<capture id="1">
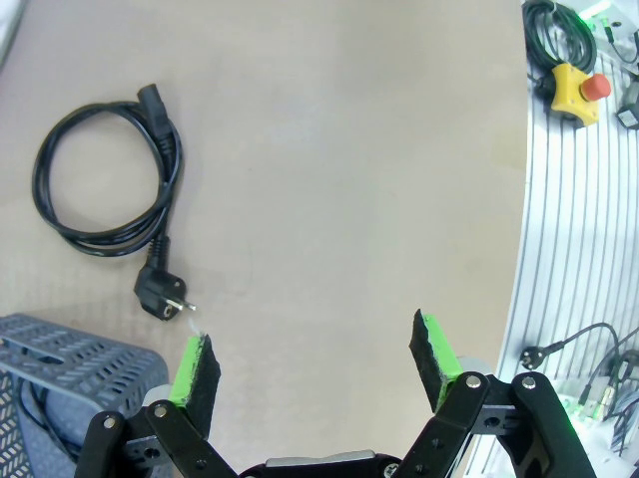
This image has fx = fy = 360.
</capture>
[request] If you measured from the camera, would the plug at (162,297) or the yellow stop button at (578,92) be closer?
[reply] plug
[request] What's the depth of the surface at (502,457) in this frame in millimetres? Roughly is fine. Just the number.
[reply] 458
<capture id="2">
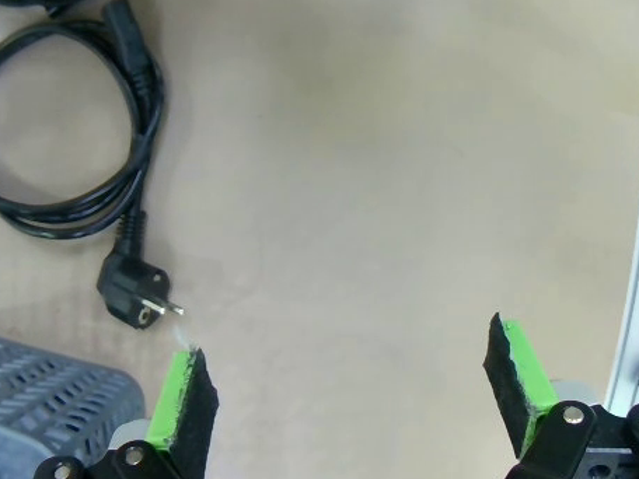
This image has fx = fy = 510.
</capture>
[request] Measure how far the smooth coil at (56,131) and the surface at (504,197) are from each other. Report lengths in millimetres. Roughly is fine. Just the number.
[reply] 287
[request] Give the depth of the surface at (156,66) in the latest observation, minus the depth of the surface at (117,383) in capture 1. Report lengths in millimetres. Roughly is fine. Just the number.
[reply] 72
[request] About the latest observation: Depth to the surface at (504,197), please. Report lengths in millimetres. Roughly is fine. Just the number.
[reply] 293
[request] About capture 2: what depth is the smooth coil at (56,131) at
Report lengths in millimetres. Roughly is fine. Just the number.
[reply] 295
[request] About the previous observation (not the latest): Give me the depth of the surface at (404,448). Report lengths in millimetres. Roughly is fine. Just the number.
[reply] 309
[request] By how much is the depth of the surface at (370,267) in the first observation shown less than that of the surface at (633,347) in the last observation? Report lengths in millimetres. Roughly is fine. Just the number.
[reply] 146
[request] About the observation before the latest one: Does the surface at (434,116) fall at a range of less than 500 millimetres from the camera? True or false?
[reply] True
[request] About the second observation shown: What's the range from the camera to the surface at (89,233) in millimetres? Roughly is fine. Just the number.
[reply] 279
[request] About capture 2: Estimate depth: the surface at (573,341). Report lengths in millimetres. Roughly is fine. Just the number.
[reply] 299
